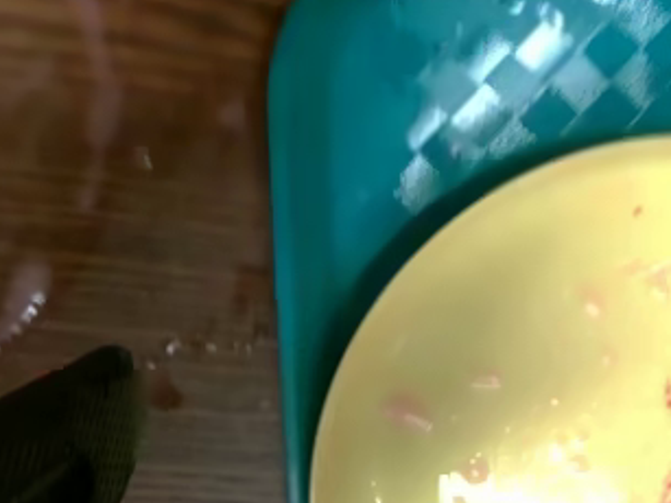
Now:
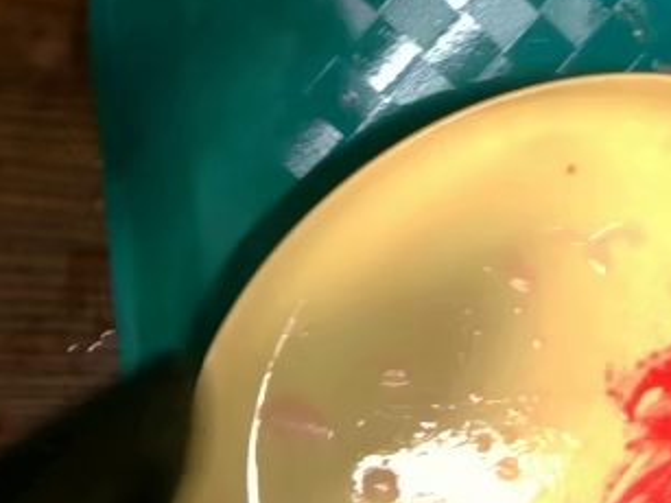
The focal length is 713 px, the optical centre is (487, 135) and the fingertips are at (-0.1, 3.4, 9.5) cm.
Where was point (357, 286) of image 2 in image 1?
[457, 306]
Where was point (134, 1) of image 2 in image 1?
[299, 76]
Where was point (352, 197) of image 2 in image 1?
[455, 236]
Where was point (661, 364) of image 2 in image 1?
out of view
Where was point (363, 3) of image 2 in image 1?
[467, 75]
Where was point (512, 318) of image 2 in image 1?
[585, 337]
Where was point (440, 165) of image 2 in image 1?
[526, 208]
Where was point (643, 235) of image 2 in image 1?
out of view
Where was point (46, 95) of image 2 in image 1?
[227, 147]
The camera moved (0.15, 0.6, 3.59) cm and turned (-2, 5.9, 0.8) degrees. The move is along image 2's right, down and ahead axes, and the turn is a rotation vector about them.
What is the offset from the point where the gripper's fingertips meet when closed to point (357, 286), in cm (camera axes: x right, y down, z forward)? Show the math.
Same point in image 1: (457, 306)
Lens distortion: small
Without the rotation = (457, 306) rotated by (2, -5.9, -0.8) degrees = (386, 282)
Shift in x = 386 − 357 = 29 px
Pixels from centre = 386 − 487 = -101 px
Depth = (focal length × move right − pixels from centre × move ahead) / shift = (713 × 0.15 − (-101) × 3.59) / 29 = (106.95 − (-362.59)) / 29 = 469.54 / 29 = 16.2 cm
Right of the camera = (x − centre x) × depth / focal length = (357 − 487) × 16.2 / 713 = -3.0 cm
Down from the camera = (y − centre y) × depth / focal length = (286 − 135) × 16.2 / 713 = 3.4 cm
Offset = (right, down, depth) − fingertips = (-3.0, 3.4, 16.2) − (-0.1, 3.4, 9.5) = (-2.9, 0.0, 6.7) cm
Between the fingers? no
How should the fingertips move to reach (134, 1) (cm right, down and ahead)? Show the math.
Same point in image 1: (299, 76)
Lens distortion: small
Without the rotation = (299, 76) rotated by (2, -5.9, -0.8) degrees = (216, 52)
Shift in x = 216 − 134 = 82 px
Pixels from centre = 216 − 487 = -271 px
Depth = (focal length × move right − pixels from centre × move ahead) / shift = (713 × 0.15 − (-271) × 3.59) / 82 = (106.95 − (-972.89)) / 82 = 1079.84 / 82 = 13.2 cm
Right of the camera = (x − centre x) × depth / focal length = (134 − 487) × 13.2 / 713 = -6.5 cm
Down from the camera = (y − centre y) × depth / focal length = (1 − 135) × 13.2 / 713 = -2.5 cm
Offset = (right, down, depth) − fingertips = (-6.5, -2.5, 13.2) − (-0.1, 3.4, 9.5) = (-6.4, -5.9, 3.7) cm
Between the fingers? no
